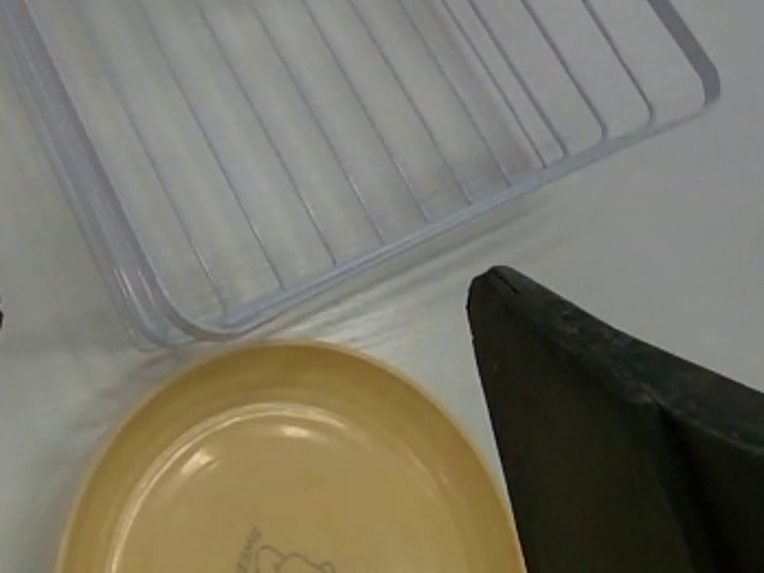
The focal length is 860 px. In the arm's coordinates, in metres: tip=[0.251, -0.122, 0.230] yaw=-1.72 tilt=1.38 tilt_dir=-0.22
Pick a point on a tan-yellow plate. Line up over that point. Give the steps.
Tan-yellow plate: at (295, 556)
Spot straight below the gripper: (60, 473)
Offset right in the image ~ 0.099 m
Offset up in the image ~ -0.030 m
Image right, in the arm's axes = (cos(yaw), sin(yaw)) = (cos(-1.72), sin(-1.72)) = (-0.149, -0.989)
Image up, in the arm's axes = (-sin(yaw), cos(yaw)) = (0.989, -0.149)
Move = offset right * image right + offset up * image up = 0.099 * (-0.149, -0.989) + (-0.030) * (0.989, -0.149) = (-0.044, -0.093) m
Goal = tip + move = (0.251, -0.122) + (-0.044, -0.093) = (0.207, -0.215) m
Length of the move = sqrt((-0.044)**2 + (-0.093)**2) = 0.103 m
Already lined up (within 0.02 m)? 0.103 >= 0.02, so no
